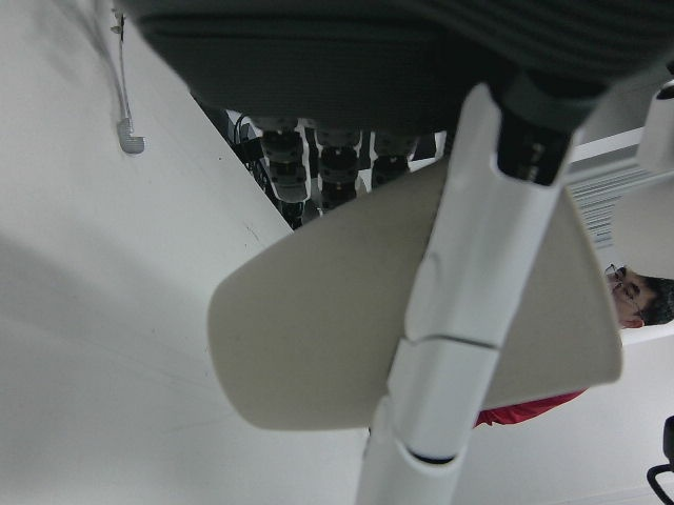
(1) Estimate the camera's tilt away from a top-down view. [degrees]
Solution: Around 80 degrees.
